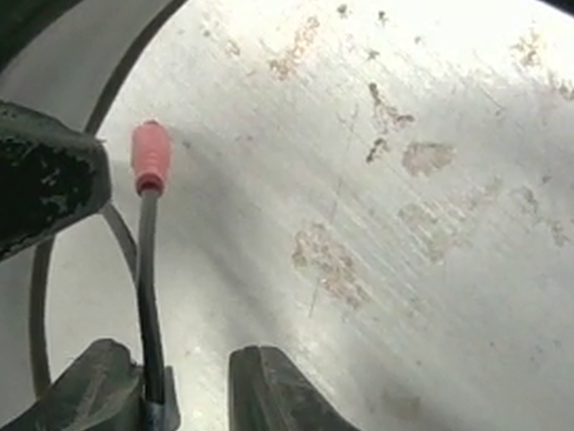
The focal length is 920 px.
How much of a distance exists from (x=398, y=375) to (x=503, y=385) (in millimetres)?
23

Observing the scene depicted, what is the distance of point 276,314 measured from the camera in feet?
0.70

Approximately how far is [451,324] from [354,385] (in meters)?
0.03

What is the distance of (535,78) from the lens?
0.20m

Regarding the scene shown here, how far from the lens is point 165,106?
22.2 cm

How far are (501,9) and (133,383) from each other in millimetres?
117

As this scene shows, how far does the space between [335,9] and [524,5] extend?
4.1 cm

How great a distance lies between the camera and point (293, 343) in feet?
0.70

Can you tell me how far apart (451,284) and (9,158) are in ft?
0.38

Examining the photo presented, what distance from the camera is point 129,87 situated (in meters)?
0.22

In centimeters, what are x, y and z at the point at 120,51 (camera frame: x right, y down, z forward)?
(-2.4, -2.3, 13.0)

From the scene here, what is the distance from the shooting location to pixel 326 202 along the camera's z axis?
0.691 feet

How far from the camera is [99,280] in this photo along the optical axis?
22.7cm

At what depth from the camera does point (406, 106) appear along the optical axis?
0.674ft

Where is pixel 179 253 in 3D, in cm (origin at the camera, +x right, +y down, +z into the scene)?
(-2.6, 0.9, 22.1)

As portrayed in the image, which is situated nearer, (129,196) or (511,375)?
(511,375)

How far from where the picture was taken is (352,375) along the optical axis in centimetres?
20.9

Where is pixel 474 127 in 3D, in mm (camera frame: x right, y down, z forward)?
(40, -19, 201)

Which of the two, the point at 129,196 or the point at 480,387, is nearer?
the point at 480,387

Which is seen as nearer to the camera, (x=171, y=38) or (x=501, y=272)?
(x=501, y=272)

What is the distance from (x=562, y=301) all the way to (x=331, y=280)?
0.05 meters
